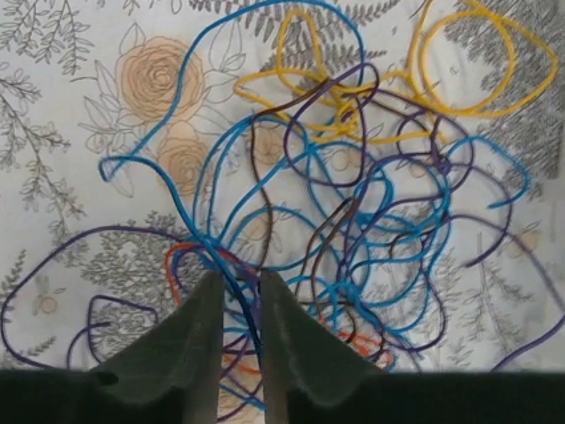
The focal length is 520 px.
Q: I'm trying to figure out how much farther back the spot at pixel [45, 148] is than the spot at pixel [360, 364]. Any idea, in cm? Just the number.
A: 15.0
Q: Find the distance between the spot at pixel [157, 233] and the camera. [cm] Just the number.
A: 24.0
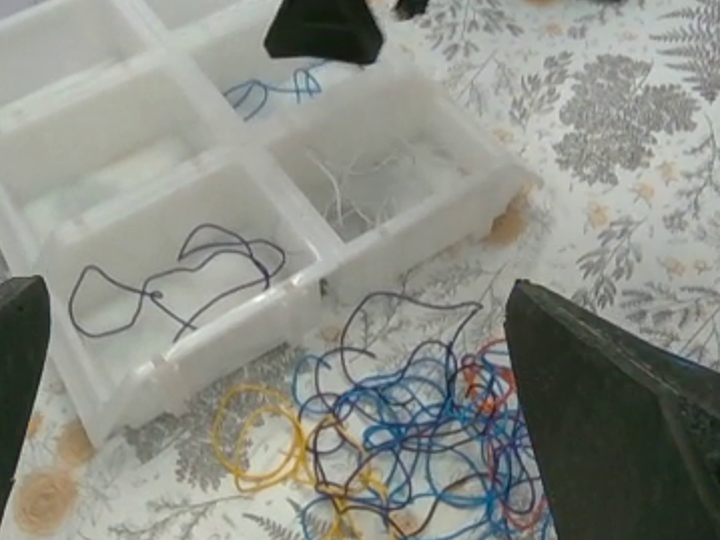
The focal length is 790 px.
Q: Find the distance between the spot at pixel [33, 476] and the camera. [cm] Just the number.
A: 49.4
